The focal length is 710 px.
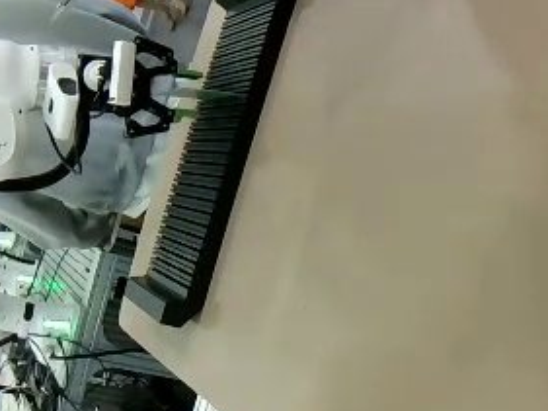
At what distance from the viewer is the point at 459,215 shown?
0.499 m

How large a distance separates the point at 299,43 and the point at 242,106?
10.6 cm

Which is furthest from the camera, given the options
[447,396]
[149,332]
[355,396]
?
[149,332]

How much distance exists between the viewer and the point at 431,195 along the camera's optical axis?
53.4 cm

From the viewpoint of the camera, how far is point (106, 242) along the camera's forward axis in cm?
198.2

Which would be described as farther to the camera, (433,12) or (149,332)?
(149,332)

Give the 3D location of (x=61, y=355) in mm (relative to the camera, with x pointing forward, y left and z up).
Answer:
(1951, 623, -430)

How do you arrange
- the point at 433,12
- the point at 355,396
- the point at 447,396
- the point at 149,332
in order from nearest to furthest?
the point at 447,396 < the point at 355,396 < the point at 433,12 < the point at 149,332

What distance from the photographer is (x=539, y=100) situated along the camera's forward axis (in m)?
0.457

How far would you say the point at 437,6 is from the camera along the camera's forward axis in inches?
23.41

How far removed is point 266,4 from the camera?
2.920 feet

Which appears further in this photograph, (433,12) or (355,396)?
(433,12)

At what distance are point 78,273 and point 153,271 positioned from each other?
1.264 meters

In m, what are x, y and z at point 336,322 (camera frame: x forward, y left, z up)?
(0.595, -0.054, -0.100)

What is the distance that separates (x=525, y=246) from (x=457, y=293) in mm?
66

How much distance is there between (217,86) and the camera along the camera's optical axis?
3.166 ft

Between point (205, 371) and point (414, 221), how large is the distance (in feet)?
1.176

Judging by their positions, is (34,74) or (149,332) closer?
(34,74)

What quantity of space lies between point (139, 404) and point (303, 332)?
1.981 m

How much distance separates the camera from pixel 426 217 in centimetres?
53.3

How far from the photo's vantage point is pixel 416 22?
2.027 feet

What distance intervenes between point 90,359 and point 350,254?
1.523 meters

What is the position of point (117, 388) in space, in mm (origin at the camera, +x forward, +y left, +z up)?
(2405, 561, -648)
